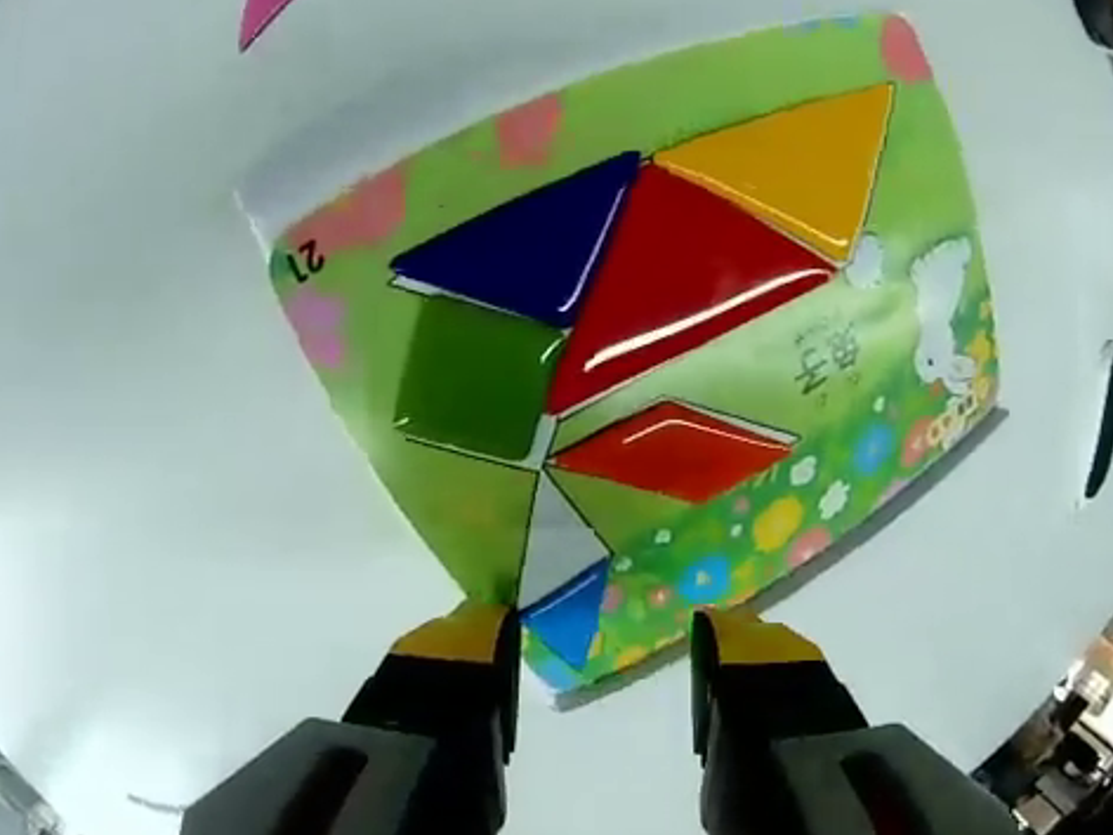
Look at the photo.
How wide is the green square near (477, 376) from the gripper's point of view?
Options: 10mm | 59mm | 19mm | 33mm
33mm
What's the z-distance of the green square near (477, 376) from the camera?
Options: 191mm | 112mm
112mm
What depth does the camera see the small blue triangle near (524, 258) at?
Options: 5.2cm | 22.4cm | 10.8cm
10.8cm
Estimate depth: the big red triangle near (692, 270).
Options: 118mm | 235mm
118mm
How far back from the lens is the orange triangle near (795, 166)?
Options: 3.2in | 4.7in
4.7in
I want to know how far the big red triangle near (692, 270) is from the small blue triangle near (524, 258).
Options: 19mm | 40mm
40mm
